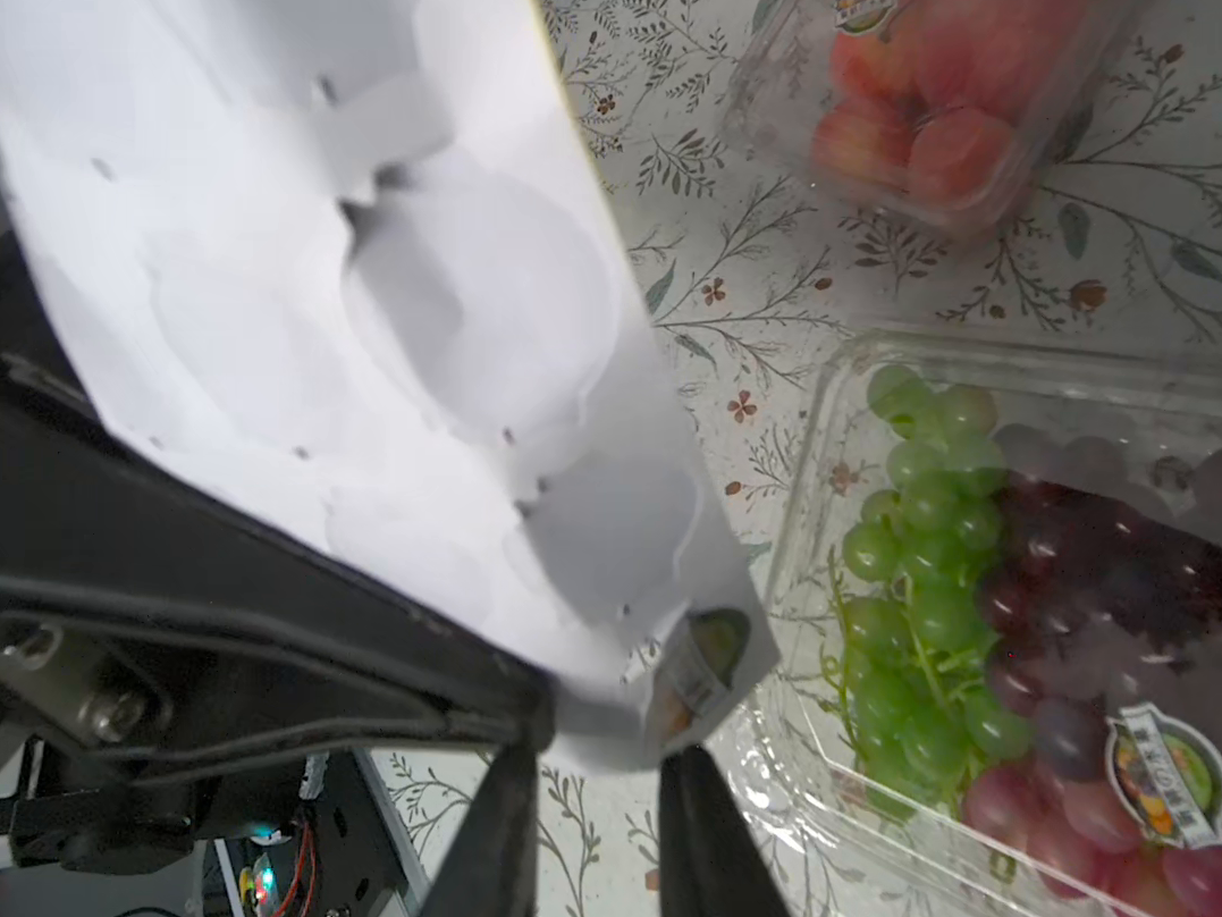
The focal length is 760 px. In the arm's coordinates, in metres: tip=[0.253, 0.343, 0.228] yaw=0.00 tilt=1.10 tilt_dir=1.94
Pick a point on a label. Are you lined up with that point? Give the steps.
Label: pixel (1168, 771)
Where the gripper would land if lowered vertically: (968, 813)
Offset right in the picture ≈ 0.055 m
Offset up in the picture ≈ 0.007 m
Picture right, in the arm's axes = (cos(yaw), sin(yaw)) = (cos(0.00), sin(0.00)) = (1.000, 0.000)
Picture up, in the arm's axes = (-sin(yaw), cos(yaw)) = (0.000, 1.000)
Move = offset right × picture right + offset up × picture up = 0.055 × (1.000, 0.000) + 0.007 × (0.000, 1.000) = (0.055, 0.007) m
Target = tip + move = (0.253, 0.343) + (0.055, 0.007) = (0.308, 0.350) m
Length of the move = √(0.055² + 0.007²) = 0.055 m
Lined up (within 0.02 m)? 0.055 ≥ 0.02, so no
